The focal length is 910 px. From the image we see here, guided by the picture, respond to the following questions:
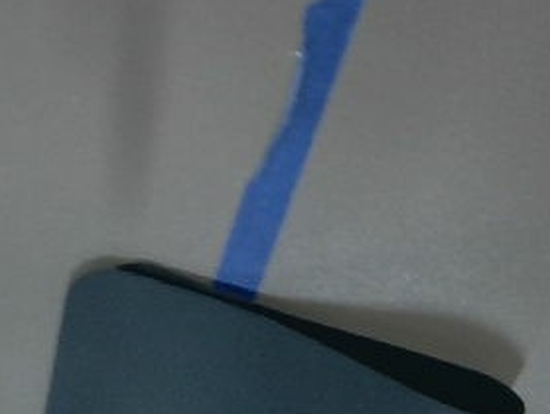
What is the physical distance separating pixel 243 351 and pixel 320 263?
0.026 m

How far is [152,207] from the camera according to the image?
0.198 meters

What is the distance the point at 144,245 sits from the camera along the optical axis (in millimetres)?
202

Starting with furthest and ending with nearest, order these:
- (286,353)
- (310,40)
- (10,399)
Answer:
(10,399), (286,353), (310,40)

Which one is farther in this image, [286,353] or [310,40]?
[286,353]

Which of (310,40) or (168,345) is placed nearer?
(310,40)

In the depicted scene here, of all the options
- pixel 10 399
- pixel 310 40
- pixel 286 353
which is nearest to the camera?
pixel 310 40

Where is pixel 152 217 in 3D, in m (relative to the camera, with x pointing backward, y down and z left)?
(-0.199, 0.002, 0.027)

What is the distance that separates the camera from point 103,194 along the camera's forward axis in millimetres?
198

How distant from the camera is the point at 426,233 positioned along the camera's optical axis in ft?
0.634

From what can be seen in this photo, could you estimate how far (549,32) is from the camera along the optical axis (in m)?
0.174

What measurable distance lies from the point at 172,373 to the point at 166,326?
12 mm

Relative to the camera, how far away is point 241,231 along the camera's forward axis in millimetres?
198

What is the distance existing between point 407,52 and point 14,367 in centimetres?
12.0

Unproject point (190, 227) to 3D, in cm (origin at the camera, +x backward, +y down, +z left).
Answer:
(-19.9, 0.5, 1.9)

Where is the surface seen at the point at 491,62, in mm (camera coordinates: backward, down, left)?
(-177, -28, -42)

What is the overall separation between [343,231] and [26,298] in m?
0.076

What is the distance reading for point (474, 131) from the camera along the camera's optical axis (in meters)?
0.183

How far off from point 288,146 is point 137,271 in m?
0.046

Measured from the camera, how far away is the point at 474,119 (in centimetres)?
18.2

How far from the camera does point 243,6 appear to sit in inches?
7.02

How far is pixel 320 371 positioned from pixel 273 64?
0.220 ft
